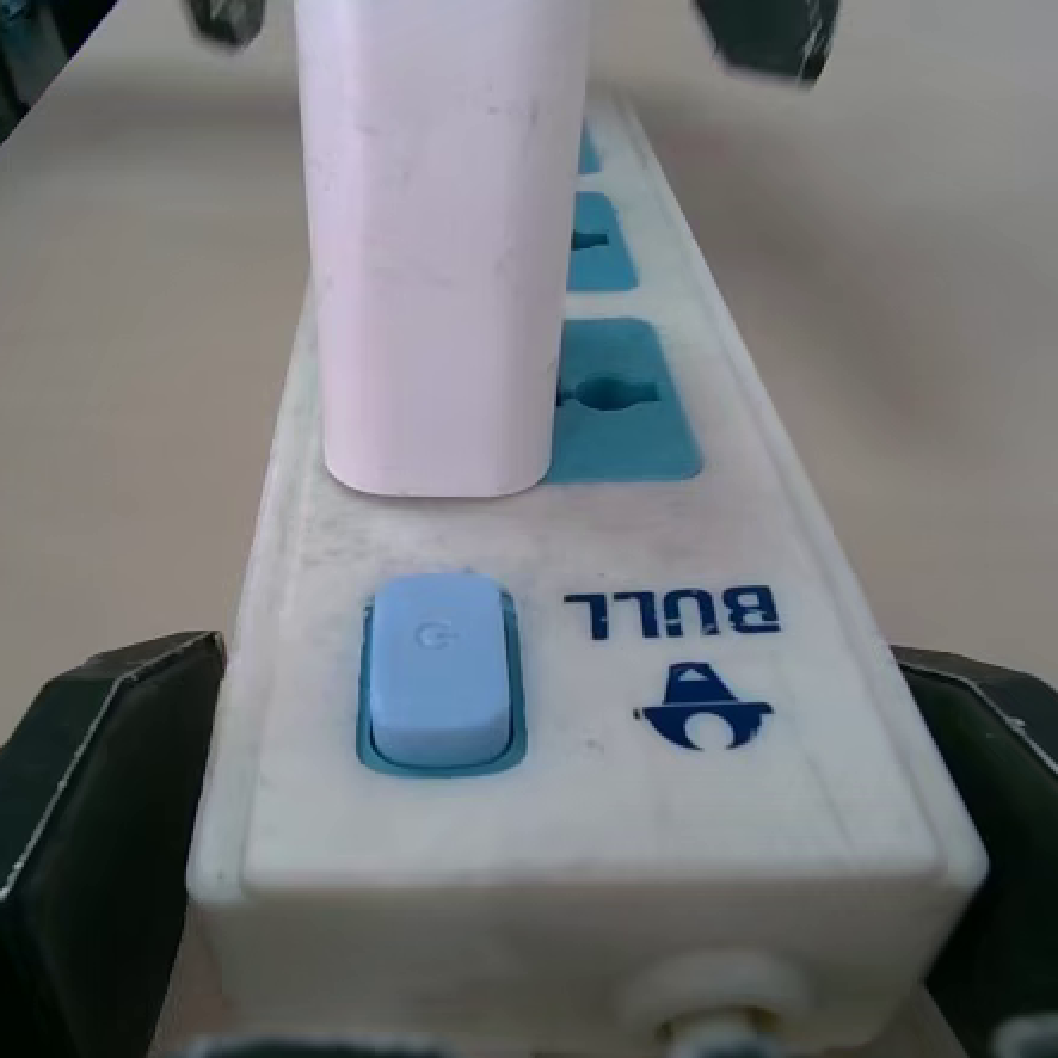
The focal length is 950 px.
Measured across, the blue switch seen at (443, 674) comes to 1.1 centimetres.
